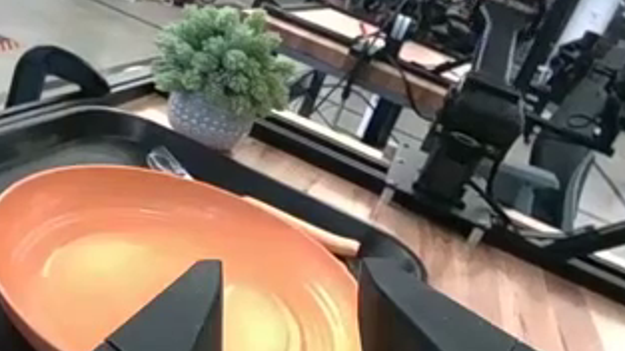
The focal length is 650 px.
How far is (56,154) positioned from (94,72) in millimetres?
151

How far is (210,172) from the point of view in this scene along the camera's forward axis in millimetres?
620

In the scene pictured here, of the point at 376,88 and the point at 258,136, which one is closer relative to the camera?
the point at 258,136

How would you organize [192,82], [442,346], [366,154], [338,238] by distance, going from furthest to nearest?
[366,154] → [192,82] → [338,238] → [442,346]

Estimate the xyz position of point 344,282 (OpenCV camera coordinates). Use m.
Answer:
(0.021, 0.075, 0.457)

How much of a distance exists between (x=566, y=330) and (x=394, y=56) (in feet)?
4.478

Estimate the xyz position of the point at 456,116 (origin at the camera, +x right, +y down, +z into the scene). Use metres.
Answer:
(0.154, -0.064, 0.728)

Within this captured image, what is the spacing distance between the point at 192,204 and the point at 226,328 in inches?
5.08

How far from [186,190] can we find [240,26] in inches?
8.98

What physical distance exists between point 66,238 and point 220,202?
0.432ft

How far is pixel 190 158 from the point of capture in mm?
625

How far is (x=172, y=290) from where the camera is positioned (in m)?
0.089

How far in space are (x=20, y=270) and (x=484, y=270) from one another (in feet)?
1.568

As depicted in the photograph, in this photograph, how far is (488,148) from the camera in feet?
2.427

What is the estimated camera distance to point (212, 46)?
647 mm

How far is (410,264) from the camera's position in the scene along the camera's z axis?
0.568m

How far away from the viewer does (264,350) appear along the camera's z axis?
39.1cm

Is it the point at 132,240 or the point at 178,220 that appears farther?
the point at 178,220

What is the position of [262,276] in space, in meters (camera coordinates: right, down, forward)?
(-0.037, 0.073, 0.466)

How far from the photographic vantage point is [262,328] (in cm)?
41.3

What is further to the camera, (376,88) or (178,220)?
(376,88)

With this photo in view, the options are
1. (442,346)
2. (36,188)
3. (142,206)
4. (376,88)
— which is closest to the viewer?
(442,346)

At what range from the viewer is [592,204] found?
16.496ft
